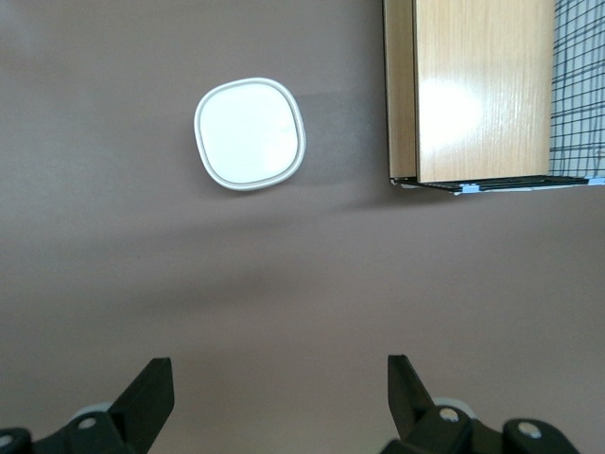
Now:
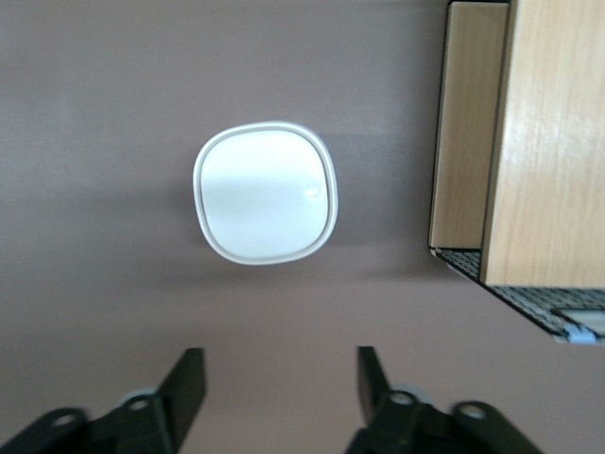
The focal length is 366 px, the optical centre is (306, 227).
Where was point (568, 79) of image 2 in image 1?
[458, 21]
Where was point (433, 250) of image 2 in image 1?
[392, 179]
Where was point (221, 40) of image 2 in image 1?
[206, 28]
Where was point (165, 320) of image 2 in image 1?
[181, 262]
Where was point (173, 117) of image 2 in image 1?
[173, 94]
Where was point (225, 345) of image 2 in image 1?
[232, 279]
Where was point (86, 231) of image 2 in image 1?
[111, 194]
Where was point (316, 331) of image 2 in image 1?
[306, 260]
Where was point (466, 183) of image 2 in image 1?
[413, 123]
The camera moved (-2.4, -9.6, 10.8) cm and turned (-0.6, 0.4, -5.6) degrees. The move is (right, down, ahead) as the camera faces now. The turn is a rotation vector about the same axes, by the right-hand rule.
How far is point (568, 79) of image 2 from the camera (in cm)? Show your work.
Match in image 1: (458, 21)
Lens distortion: small
Corrected for the turn = (458, 21) rotated by (0.6, -0.4, 5.6) degrees = (475, 32)
Disparity in x = 475 − 568 = -93 px
Pixels from centre = 475 − 306 = 169 px
Depth = (focal length × move right − pixels from centre × move ahead) ÷ disparity = (366 × (-2.4) − 169 × 10.8) ÷ (-93) = (-878.4 − 1825.2) ÷ (-93) = -2703.6 ÷ (-93) = 29.1 cm
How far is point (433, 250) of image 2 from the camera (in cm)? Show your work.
Match in image 1: (392, 179)
Lens distortion: small
Corrected for the turn = (392, 179) rotated by (0.6, -0.4, 5.6) degrees = (394, 184)
Disparity in y = 184 − 250 = -66 px
Pixels from centre = 184 − 227 = -43 px
Depth = (focal length × move down − pixels from centre × move ahead) ÷ disparity = (366 × (-9.6) − (-43) × 10.8) ÷ (-66) = (-3513.6 − (-464.4)) ÷ (-66) = -3049.2 ÷ (-66) = 46.2 cm
